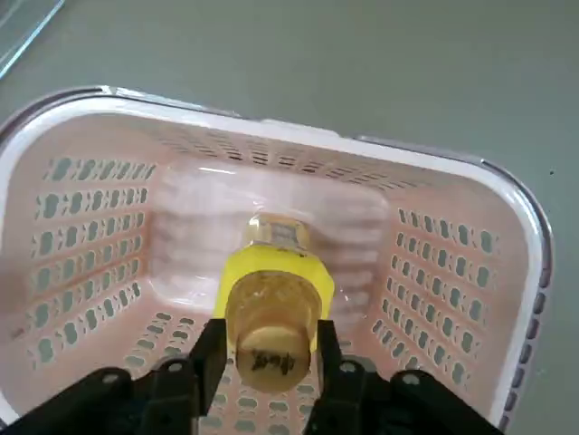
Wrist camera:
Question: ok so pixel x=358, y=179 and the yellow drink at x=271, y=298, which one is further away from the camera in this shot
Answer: Pixel x=358, y=179.

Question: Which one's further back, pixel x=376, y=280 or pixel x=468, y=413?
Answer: Pixel x=376, y=280.

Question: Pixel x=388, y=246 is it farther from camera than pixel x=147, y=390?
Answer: Yes.

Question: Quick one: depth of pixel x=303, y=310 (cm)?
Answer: Roughly 15.9 cm.

